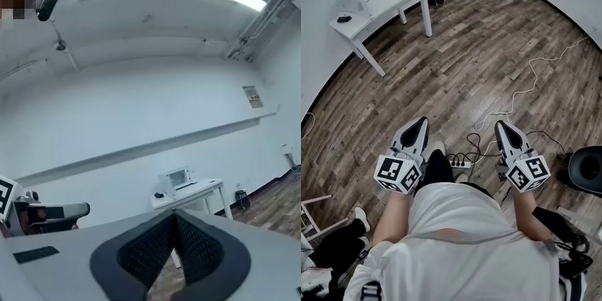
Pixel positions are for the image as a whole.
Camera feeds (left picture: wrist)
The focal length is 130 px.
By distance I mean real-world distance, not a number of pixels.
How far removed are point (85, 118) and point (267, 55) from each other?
397.9 cm

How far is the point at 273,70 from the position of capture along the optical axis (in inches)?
73.45

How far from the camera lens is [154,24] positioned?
5.349ft

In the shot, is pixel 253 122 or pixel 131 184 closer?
pixel 131 184

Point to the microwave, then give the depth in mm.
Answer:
[179, 178], 1789 mm

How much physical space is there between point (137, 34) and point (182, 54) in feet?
3.135

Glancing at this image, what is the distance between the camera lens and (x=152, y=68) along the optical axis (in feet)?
6.865

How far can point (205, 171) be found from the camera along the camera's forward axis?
1985 mm

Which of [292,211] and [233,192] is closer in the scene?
[292,211]

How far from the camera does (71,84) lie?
197.9 cm

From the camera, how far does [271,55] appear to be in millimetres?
1771

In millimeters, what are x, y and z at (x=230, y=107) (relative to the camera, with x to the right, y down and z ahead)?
(1449, -790, 2048)

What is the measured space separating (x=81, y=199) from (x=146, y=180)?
1010mm

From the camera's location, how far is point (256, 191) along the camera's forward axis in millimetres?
1957

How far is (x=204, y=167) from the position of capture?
1994 mm

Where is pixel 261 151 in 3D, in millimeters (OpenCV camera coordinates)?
(2217, 41, 2085)

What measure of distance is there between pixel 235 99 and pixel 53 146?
320.4cm
